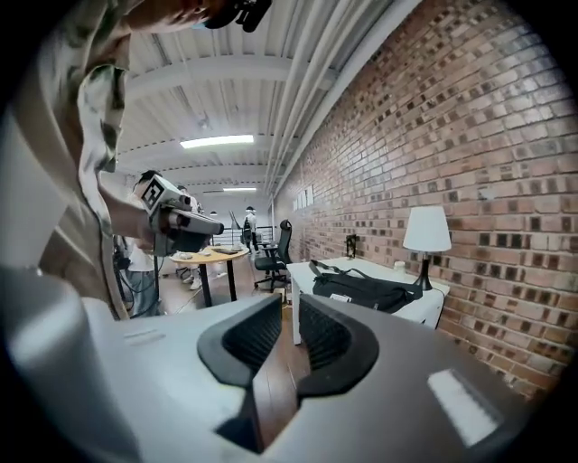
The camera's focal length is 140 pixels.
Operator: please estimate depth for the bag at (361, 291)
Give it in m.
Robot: 0.45 meters
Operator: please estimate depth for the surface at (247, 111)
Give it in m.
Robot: 1.80 meters
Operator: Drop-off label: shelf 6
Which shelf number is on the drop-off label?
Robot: The label says shelf 6.
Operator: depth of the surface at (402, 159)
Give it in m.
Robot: 0.61 meters
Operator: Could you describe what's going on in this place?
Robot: This is an indoor workspace with a long brick wall, a white ceiling with beams and pipes, and bright overhead lights. A white table by the wall holds a lamp and a black bag, with an office chair and a wooden-topped table further back. Someone on the left is holding a handheld device, and other people are in the background.
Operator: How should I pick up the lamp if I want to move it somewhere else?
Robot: Unplug it if it's plugged in, then lift it by its dark base rather than by the shade.
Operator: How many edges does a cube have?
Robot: A cube has 12 edges.
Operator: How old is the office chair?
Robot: I can't tell from the photo.
